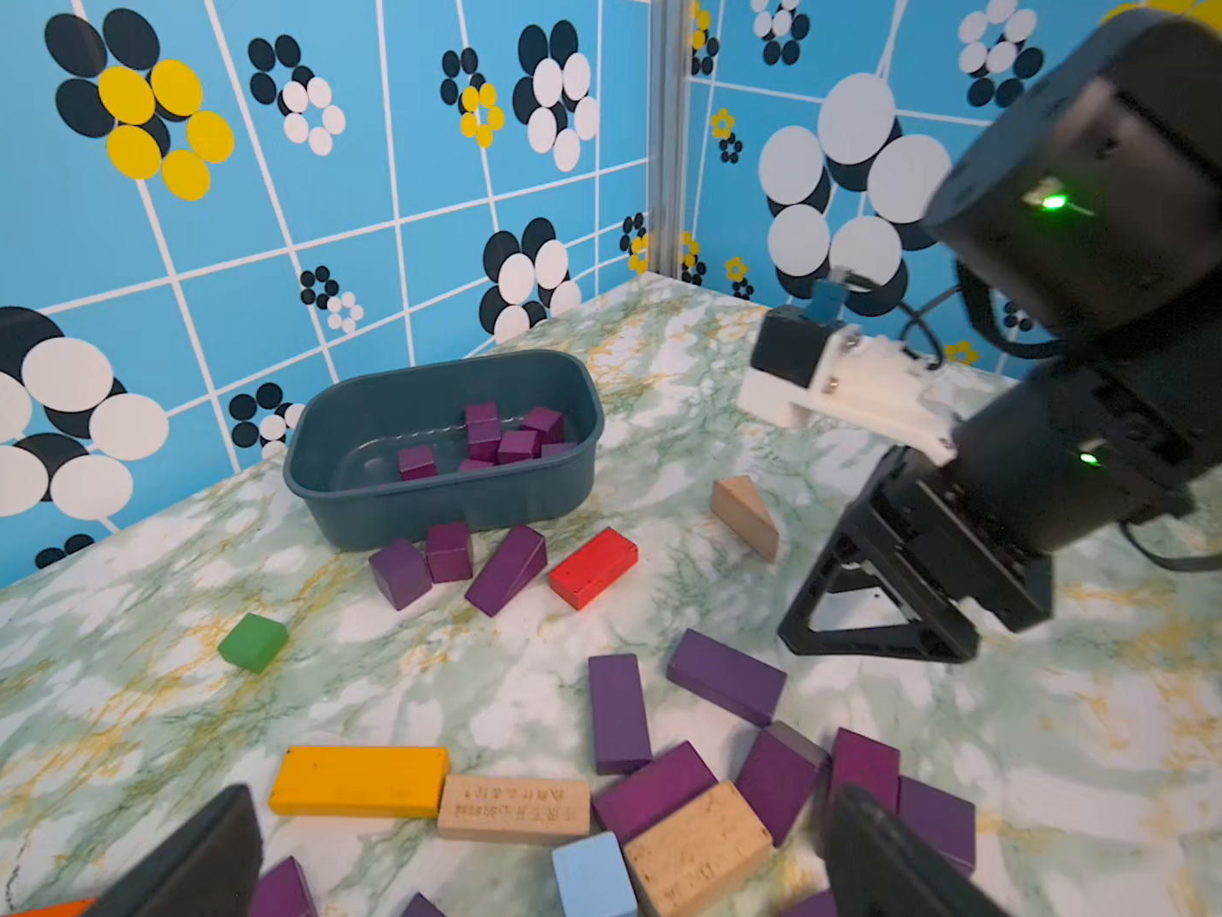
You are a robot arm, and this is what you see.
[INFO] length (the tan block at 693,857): 6.1 cm
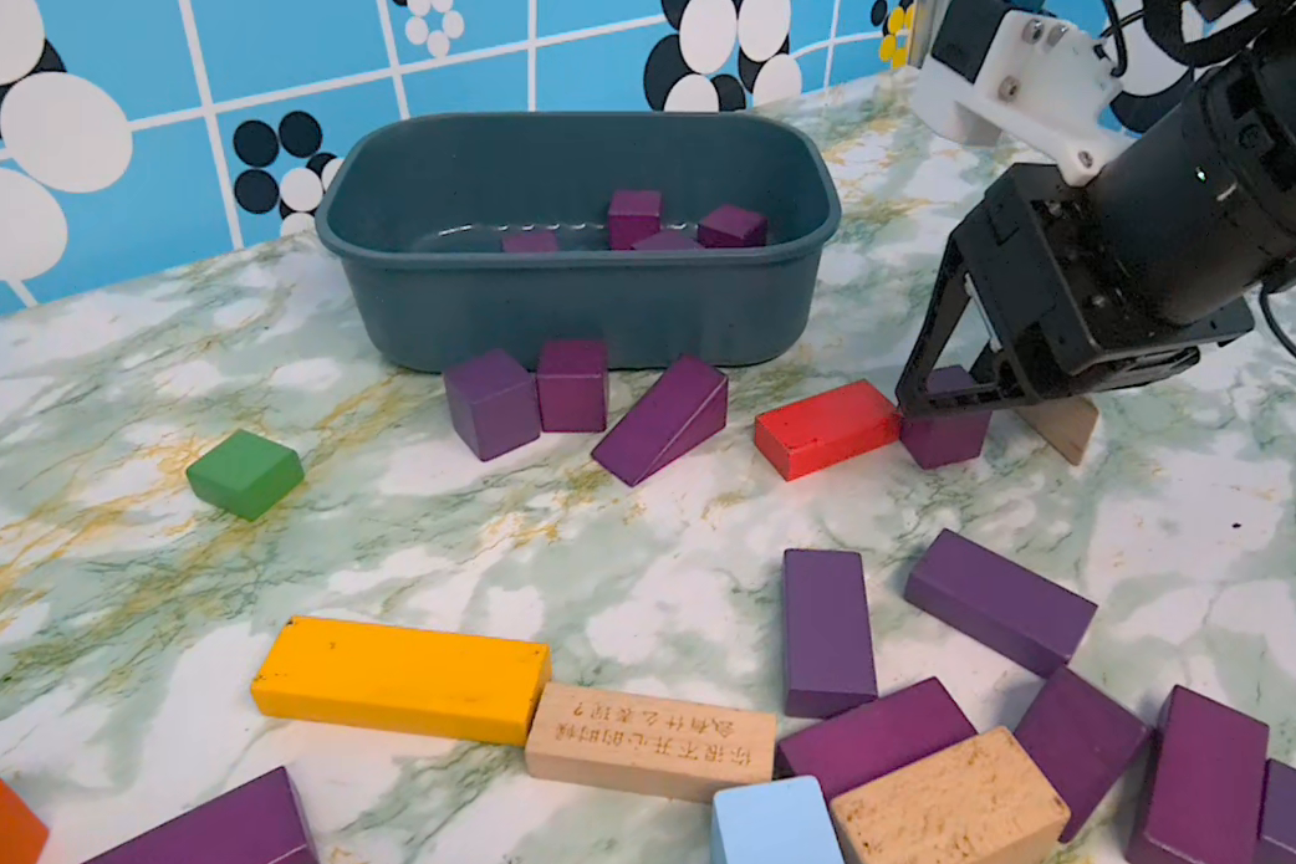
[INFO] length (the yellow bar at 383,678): 9.1 cm
